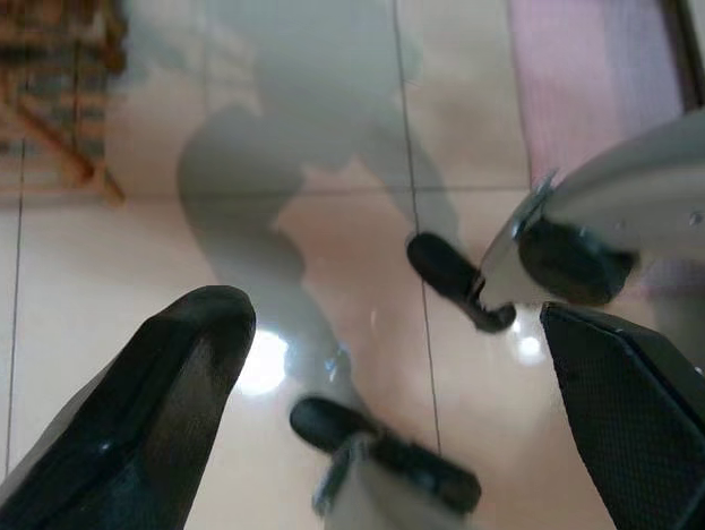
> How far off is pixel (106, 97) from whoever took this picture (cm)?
59.5 cm
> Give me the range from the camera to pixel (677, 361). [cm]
7.1 cm
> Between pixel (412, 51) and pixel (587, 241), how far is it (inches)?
20.5 in
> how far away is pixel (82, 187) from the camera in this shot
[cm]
57.5 cm
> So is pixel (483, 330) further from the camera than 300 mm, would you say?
yes
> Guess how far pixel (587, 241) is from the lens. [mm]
289 mm
